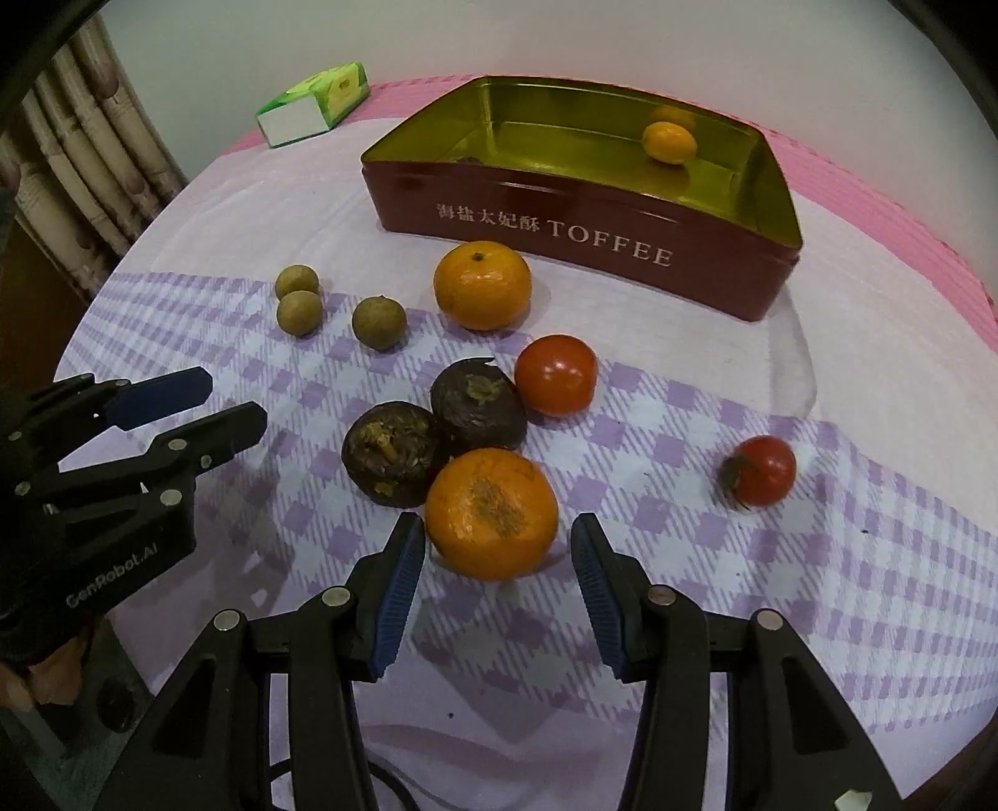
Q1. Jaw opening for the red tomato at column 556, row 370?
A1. 2.9 centimetres

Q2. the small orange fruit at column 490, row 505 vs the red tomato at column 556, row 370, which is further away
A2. the red tomato

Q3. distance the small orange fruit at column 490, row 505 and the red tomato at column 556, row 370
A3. 5.3 centimetres

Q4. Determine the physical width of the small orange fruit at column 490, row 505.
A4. 3.9 centimetres

